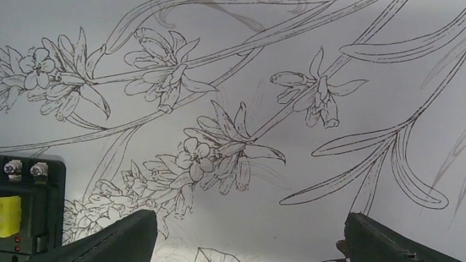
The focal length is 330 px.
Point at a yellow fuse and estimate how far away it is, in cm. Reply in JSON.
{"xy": [8, 206], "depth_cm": 15.6}
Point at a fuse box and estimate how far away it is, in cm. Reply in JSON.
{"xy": [22, 188], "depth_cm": 16.5}
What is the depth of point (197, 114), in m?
0.173
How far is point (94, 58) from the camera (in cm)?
17.7
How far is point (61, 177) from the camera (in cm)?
18.0
